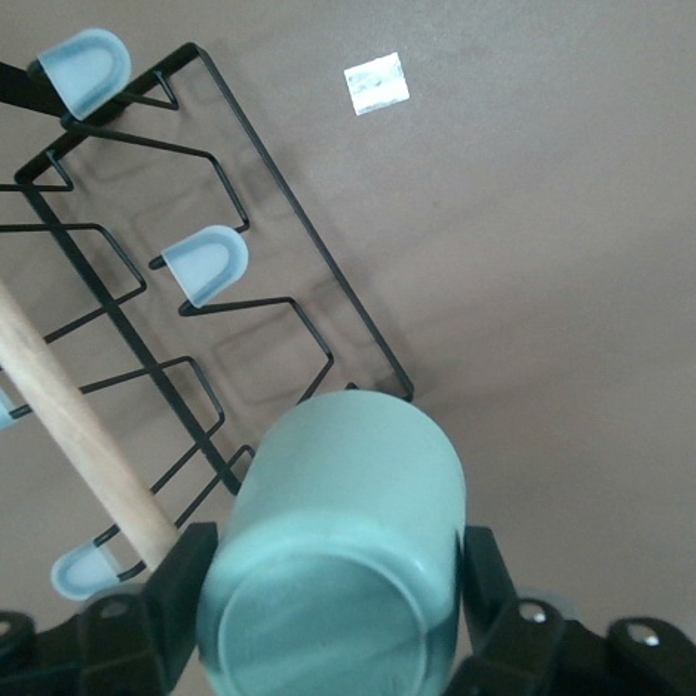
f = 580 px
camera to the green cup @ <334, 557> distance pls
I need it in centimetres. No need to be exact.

The distance from the camera to the green cup @ <334, 557> is 12 centimetres.

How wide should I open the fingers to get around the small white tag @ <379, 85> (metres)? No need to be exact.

The breadth of the small white tag @ <379, 85> is about 0.03 metres.

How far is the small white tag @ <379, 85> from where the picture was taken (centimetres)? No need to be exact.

The distance between the lens and the small white tag @ <379, 85> is 30 centimetres.

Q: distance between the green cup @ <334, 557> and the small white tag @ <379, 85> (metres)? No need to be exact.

Taking depth into account, the green cup @ <334, 557> and the small white tag @ <379, 85> are 0.26 metres apart.

